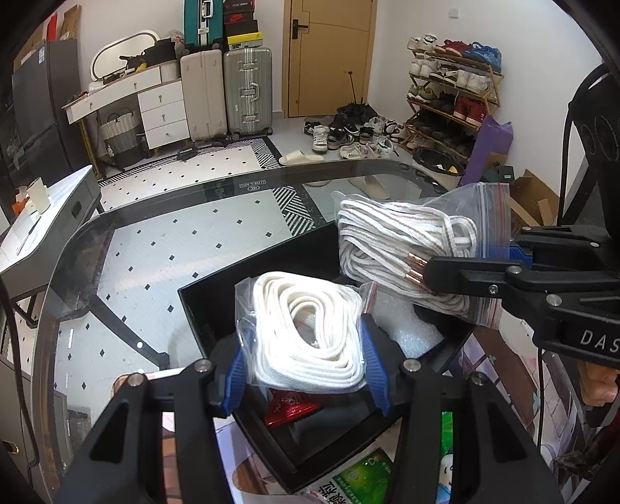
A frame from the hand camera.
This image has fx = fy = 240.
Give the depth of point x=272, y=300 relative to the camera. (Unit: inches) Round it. About 4 in from the camera.
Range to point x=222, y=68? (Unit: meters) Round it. Depth: 1.16 m.
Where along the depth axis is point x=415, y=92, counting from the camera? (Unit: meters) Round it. Its depth is about 1.26 m.
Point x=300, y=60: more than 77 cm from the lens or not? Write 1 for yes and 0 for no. 1
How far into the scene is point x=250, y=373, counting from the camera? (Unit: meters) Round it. I'd say 0.09 m.
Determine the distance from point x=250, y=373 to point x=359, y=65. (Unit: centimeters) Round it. roughly 265 cm
